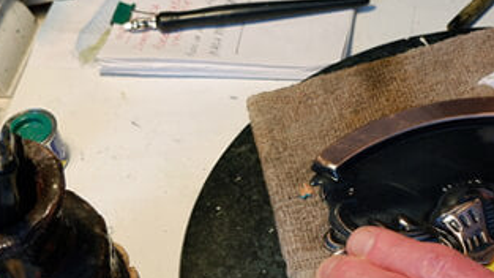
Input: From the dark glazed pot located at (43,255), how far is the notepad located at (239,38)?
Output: 26.7 cm
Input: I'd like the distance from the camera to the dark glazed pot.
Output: 43.5 cm
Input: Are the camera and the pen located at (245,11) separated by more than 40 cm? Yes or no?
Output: Yes
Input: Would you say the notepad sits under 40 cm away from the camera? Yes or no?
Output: No
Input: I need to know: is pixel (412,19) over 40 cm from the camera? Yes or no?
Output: Yes
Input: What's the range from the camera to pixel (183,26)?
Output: 66.9 cm
